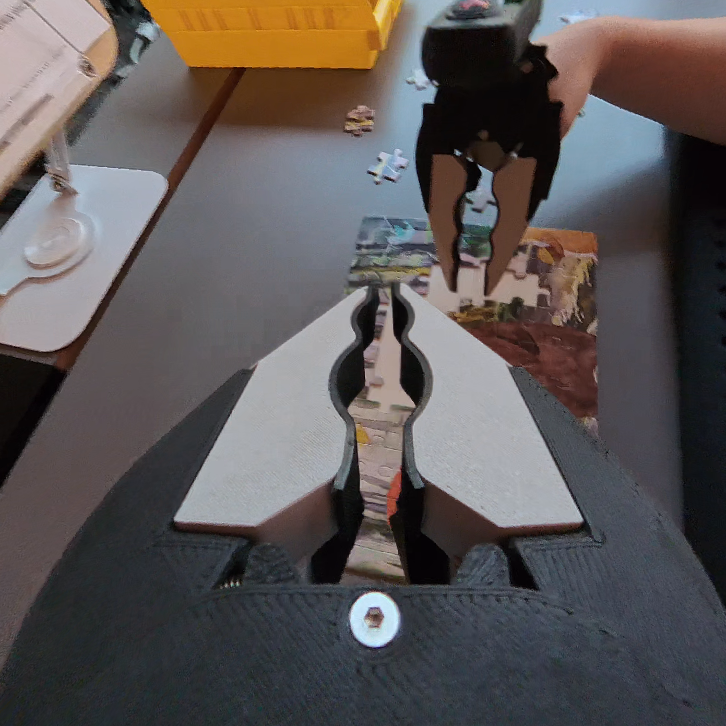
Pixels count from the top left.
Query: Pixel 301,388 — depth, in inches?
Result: around 3.6 in
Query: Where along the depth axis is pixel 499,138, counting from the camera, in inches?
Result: around 10.0 in
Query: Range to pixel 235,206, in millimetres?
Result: around 442 mm
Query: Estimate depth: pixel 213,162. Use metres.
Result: around 0.474 m
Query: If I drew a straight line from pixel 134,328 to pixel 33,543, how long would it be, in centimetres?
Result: around 18.2 cm
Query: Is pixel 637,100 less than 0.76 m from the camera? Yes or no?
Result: yes
